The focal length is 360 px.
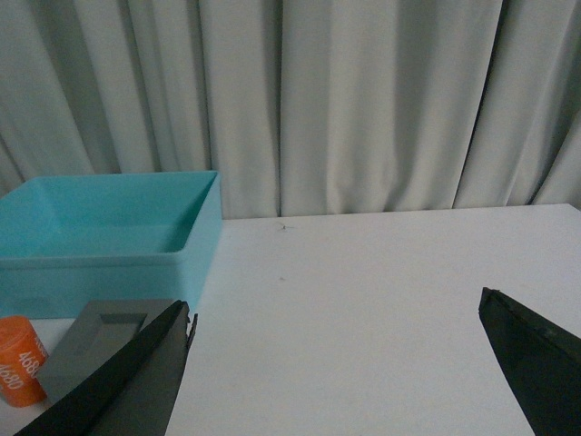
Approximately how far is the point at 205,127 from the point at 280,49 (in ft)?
0.545

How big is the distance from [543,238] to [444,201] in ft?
0.544

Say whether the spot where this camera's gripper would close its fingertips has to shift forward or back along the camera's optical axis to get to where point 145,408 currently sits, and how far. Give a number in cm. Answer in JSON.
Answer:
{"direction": "back", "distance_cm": 2.4}

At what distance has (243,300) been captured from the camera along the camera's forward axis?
1.595ft

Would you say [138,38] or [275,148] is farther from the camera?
[275,148]

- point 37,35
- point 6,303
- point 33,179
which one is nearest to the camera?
point 6,303

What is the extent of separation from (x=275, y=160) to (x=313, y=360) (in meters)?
0.339

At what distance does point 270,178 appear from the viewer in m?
0.630

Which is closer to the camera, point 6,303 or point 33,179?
point 6,303

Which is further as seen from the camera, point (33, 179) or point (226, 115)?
point (33, 179)

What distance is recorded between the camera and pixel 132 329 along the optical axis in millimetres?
357

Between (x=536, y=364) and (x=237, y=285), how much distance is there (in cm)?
45.4

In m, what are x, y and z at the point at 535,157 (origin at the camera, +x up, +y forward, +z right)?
(0.114, 0.630, 0.429)

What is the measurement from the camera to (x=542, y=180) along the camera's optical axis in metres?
0.658

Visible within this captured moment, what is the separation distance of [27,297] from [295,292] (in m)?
0.335

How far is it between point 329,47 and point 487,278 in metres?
0.392

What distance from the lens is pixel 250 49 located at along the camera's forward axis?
20.10 inches

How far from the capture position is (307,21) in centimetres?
47.5

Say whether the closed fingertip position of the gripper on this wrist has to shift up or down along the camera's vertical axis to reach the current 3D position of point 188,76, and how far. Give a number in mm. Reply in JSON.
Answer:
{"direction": "up", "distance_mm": 234}

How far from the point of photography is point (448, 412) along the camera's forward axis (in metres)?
0.346

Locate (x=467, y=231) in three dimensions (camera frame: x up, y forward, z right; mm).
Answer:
(-15, 614, 300)

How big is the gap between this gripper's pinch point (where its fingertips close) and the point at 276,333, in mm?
354

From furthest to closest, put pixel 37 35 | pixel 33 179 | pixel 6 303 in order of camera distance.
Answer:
1. pixel 33 179
2. pixel 37 35
3. pixel 6 303

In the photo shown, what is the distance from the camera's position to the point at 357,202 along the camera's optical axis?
671mm

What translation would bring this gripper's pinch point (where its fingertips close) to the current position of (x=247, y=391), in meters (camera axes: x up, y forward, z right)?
(-0.152, 0.272, -0.053)

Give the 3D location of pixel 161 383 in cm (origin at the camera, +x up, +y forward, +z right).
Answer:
(-3.7, 8.2, -3.0)

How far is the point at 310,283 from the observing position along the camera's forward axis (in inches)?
20.14
